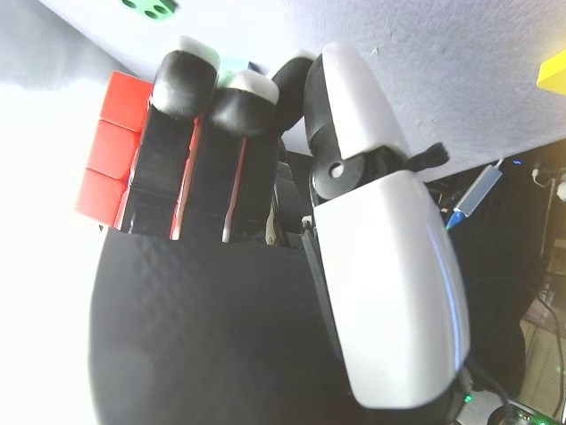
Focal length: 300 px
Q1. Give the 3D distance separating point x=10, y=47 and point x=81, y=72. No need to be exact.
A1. 9 centimeters

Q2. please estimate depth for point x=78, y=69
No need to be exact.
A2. 41 centimeters

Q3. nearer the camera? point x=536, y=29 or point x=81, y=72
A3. Point x=536, y=29

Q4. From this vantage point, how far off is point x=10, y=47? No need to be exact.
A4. 34 centimeters

